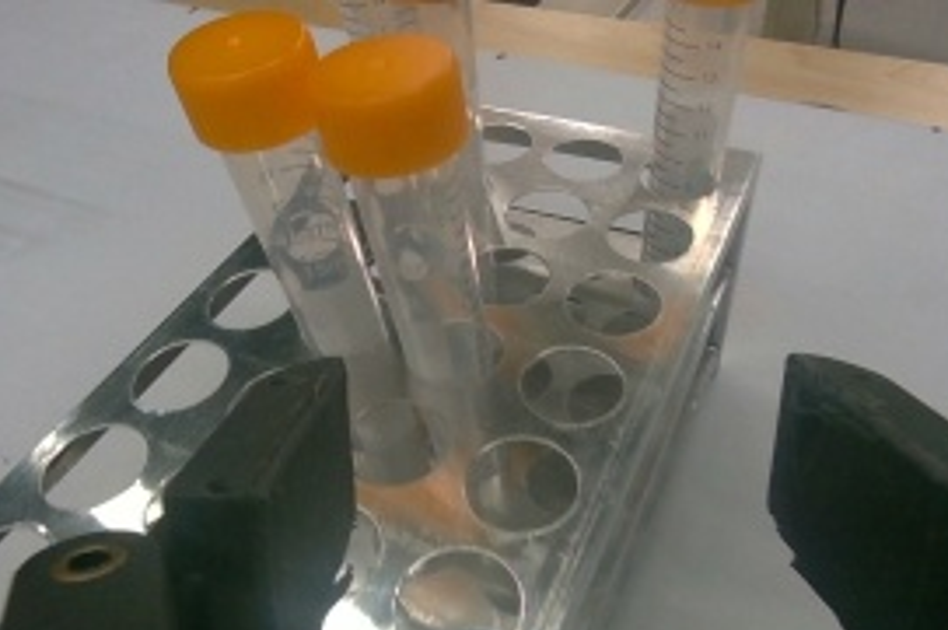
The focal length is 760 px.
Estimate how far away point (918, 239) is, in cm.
27.1
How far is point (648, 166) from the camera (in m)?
0.182
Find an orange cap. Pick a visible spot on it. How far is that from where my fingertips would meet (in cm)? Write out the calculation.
Where the fingertips would meet: pixel (570, 464), depth ≈ 11.2 cm
Orange cap: pixel (246, 57), depth ≈ 10.4 cm
Forward = object depth − fingertip depth = 10.4 − 11.2 = -0.8 cm
Right of the fingertips ≈ -4.5 cm
Down from the fingertips ≈ -5.6 cm
Distance = √(forward² + right² + down²) = √((-0.8)² + (-4.5)² + (-5.6)²) = 7.2 cm
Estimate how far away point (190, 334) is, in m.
0.154
